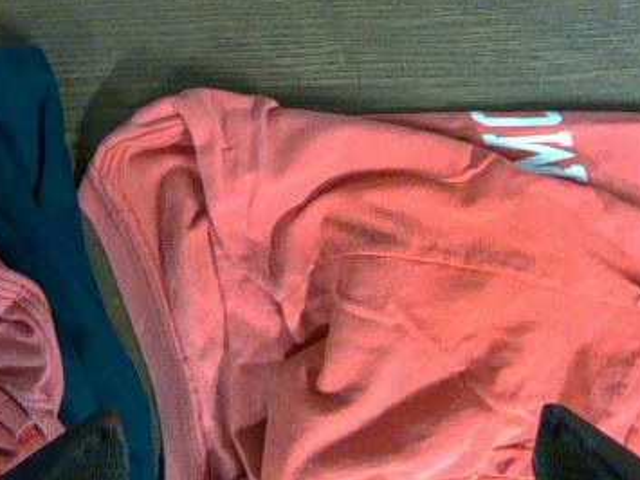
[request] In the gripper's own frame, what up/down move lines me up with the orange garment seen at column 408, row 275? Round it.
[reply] Move the gripper 7 cm down.
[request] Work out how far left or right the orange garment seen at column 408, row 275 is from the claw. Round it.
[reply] That's 3 cm to the right.
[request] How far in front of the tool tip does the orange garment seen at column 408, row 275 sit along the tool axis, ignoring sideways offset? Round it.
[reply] 16 cm forward.
